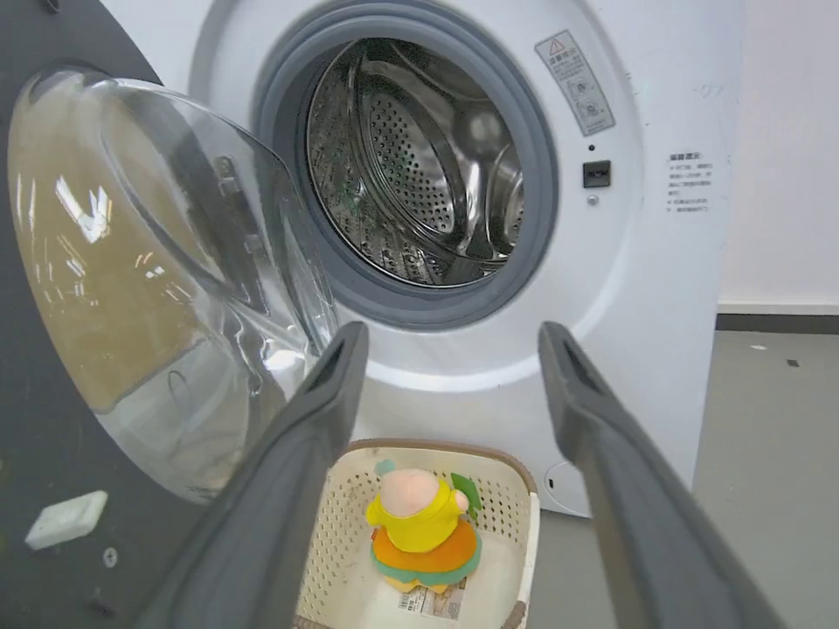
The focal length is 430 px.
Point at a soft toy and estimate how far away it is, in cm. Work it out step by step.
Pixel: (425, 551)
Edge pixels: (422, 585), (424, 470)
Size in the image = sqrt((424 - 422)^2 + (585 - 470)^2) = 115 px
Real size ≈ 14.7 cm
Distance from the camera = focal length * real size / size in the image = 430 * 14.7 / 115 = 55.0 cm
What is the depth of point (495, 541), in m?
0.578
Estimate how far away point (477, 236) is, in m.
0.853
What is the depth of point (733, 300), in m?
0.856
